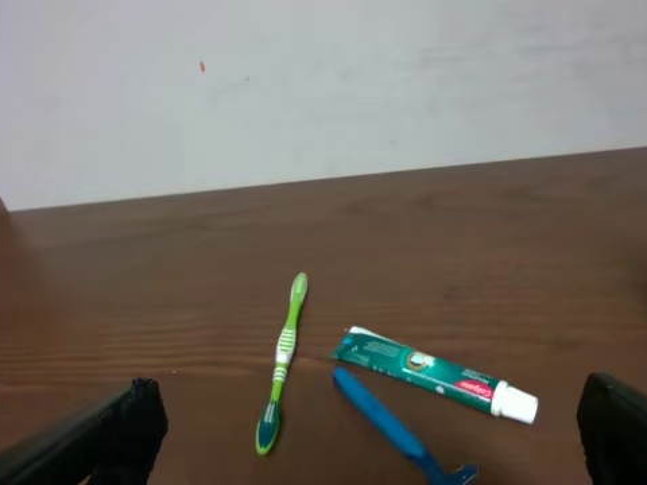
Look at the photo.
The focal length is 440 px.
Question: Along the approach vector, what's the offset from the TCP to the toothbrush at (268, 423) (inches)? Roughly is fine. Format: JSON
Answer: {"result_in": 5}

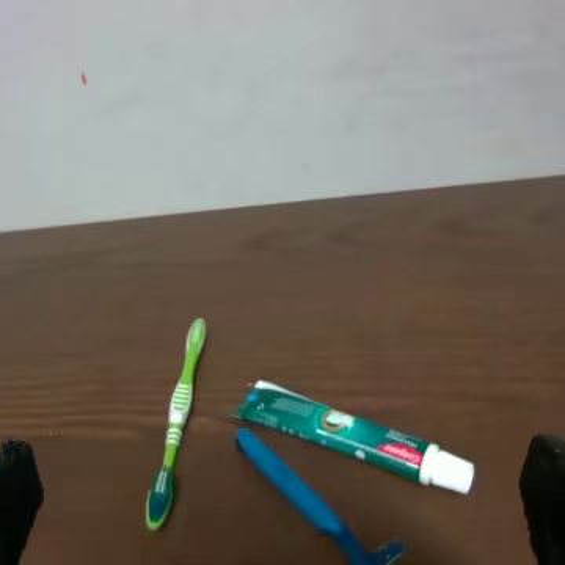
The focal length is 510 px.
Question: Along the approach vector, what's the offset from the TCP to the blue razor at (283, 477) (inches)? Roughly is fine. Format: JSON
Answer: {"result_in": 5}

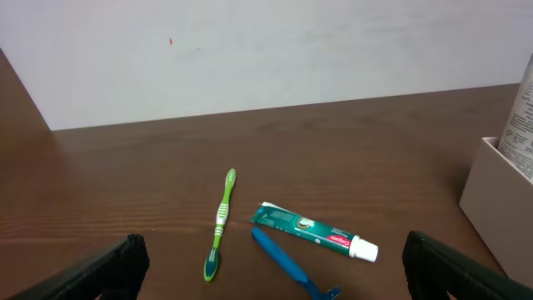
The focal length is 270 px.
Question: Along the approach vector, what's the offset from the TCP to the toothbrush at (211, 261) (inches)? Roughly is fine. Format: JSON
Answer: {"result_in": 5}

